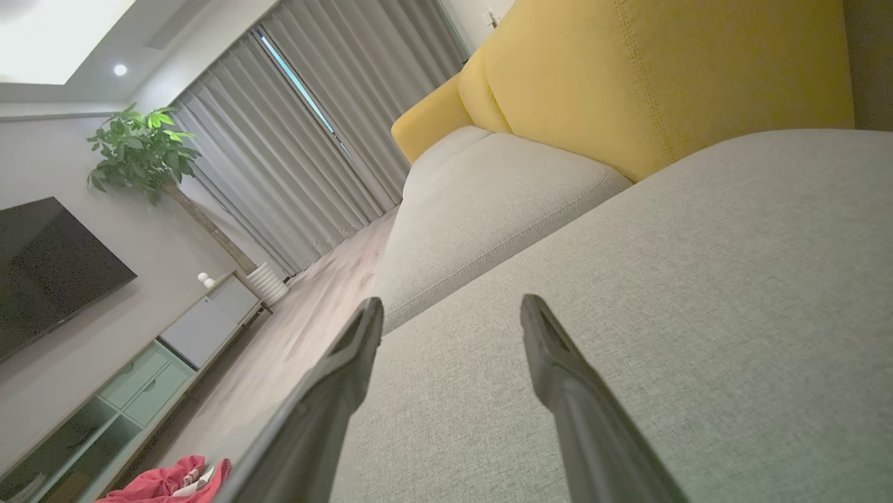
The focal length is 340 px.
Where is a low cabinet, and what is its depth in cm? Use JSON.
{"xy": [174, 343], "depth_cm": 208.8}
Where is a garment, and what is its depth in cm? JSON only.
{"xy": [167, 478], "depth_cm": 44.2}
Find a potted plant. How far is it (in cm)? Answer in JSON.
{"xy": [139, 146], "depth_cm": 260.2}
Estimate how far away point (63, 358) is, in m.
1.821
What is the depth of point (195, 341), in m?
2.215
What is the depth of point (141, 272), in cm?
247.0
